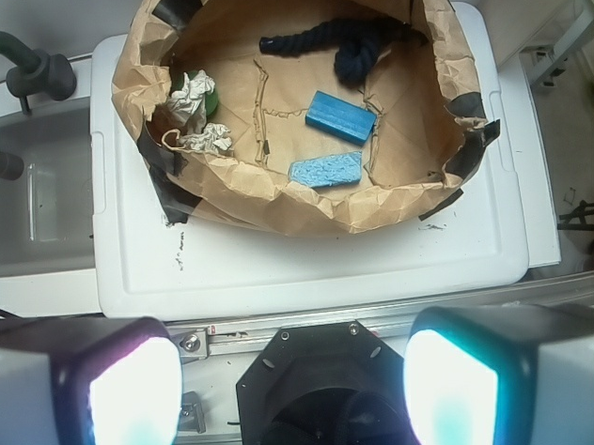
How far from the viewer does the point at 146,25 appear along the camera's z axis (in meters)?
0.190

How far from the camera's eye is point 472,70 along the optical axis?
20.0 cm

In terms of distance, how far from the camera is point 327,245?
299 millimetres

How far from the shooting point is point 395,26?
0.950 feet

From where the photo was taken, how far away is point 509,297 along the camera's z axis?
301mm
